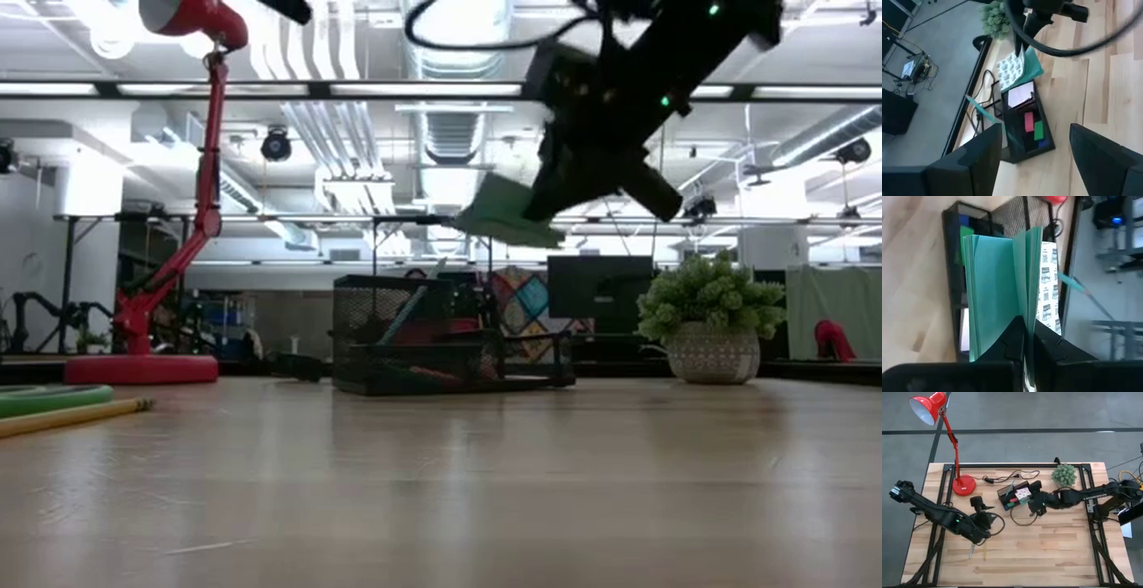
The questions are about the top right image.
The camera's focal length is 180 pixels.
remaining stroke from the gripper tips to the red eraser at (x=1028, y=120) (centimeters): 26
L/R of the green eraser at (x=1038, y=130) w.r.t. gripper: right
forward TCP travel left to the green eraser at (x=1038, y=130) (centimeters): 24
